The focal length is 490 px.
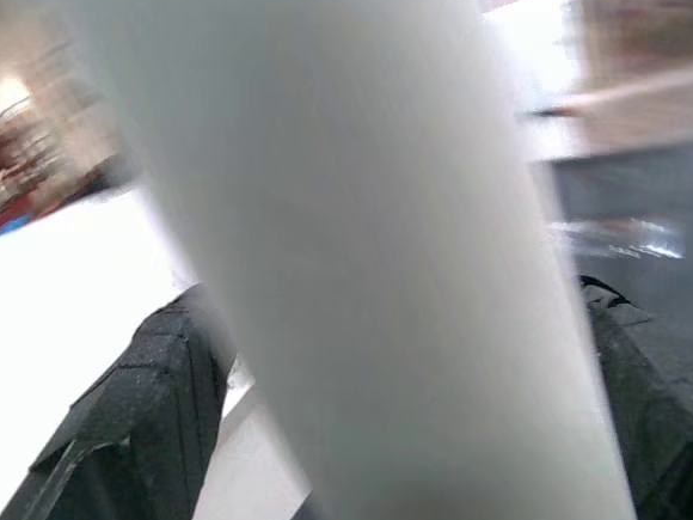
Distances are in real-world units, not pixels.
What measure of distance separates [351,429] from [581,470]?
0.103 ft

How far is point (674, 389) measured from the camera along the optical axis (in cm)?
6.3

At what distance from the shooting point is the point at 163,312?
8.5cm

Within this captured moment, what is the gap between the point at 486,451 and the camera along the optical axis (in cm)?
6.2

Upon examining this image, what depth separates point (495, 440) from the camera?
62 mm

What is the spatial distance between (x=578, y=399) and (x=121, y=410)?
0.203 ft

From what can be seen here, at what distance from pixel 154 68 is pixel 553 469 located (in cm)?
7.8

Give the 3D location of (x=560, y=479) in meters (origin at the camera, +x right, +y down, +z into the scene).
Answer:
(0.028, 0.029, 0.064)

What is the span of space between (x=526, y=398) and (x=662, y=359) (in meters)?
0.02

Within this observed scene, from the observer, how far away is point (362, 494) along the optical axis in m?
0.07

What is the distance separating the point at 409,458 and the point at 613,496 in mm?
29

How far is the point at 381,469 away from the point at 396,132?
0.143ft

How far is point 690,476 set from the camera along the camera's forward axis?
0.193 ft

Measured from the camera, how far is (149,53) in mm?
64

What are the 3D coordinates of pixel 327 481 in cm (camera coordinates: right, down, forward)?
(-0.3, 3.0, 6.7)

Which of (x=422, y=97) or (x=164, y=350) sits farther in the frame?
(x=164, y=350)

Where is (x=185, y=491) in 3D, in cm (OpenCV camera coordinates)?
(-2.6, 3.7, 7.7)

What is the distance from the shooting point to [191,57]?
0.216 feet

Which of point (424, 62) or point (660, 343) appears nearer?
point (424, 62)

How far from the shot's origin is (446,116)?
1.88 inches
